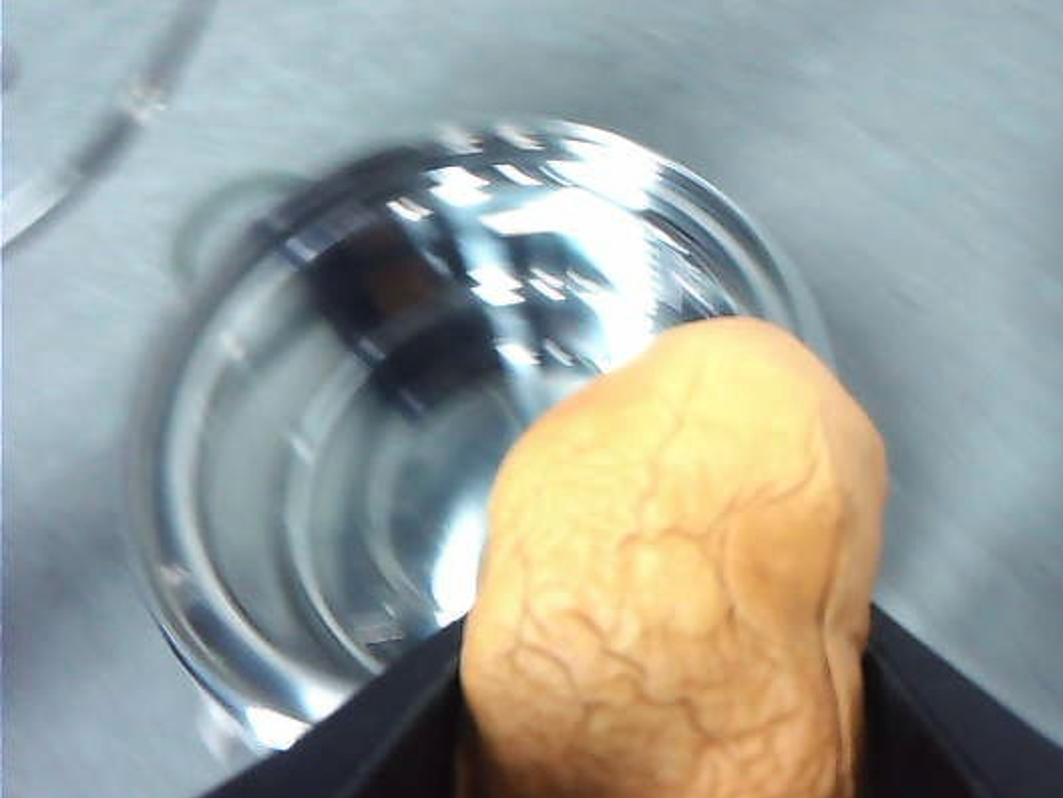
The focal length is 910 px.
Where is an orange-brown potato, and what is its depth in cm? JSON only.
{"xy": [668, 628], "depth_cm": 8.8}
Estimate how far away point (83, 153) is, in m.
0.52
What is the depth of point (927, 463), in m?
0.44
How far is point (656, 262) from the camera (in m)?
0.37
